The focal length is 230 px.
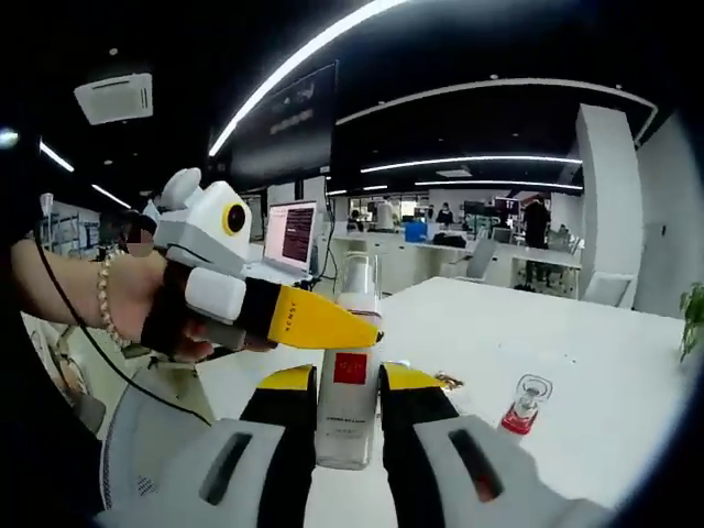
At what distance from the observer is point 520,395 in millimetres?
149

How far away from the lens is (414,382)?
8.6cm

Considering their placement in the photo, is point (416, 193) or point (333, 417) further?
point (416, 193)

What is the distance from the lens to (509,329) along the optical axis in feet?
1.852

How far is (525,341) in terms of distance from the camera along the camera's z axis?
0.482m

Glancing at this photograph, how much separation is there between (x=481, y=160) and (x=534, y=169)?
1.671 m

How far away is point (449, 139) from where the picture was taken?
3607 millimetres

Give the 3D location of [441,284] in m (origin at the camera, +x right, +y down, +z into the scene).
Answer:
(0.456, 0.098, 1.081)

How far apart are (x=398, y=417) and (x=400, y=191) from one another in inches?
240.11

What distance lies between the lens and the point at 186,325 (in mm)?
135

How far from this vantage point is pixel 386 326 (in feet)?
2.223

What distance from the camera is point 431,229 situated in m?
3.001

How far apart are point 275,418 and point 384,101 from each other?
3.423 meters

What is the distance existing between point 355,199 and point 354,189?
26.7 cm

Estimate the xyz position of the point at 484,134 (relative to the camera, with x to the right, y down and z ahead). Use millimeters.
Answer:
(2354, -2255, 3075)

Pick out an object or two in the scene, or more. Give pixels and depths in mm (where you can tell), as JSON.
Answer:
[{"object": "white desk", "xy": [616, 407]}, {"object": "red square label", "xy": [351, 369], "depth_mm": 104}]

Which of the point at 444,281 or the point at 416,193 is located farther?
the point at 416,193

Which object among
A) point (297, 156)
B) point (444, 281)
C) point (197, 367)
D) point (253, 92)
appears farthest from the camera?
point (253, 92)
